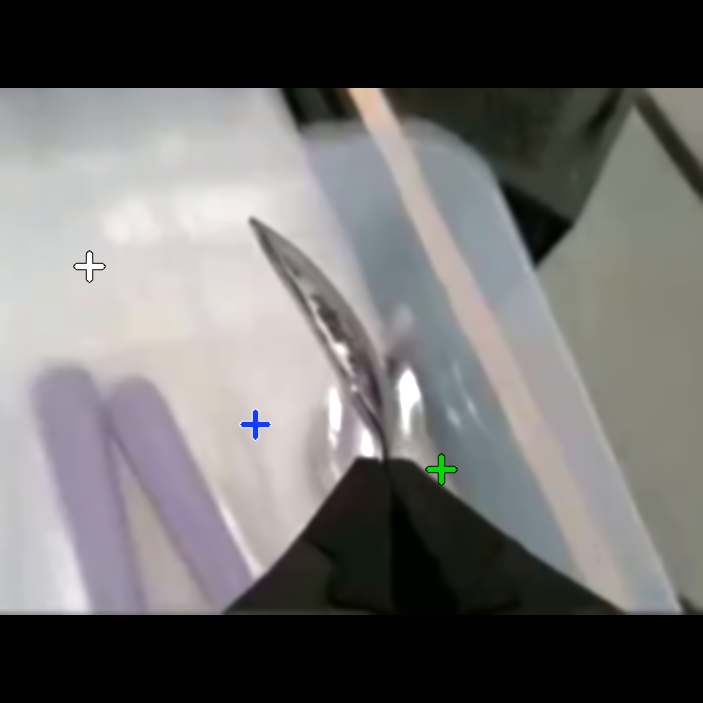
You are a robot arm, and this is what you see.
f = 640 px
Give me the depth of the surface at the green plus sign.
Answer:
About 22.4 centimetres from the camera.
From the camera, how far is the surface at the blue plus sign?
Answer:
That's 21.9 centimetres.
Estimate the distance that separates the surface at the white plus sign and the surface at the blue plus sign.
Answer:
8.5 centimetres
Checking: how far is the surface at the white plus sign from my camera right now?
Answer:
I'd say 23.2 centimetres.
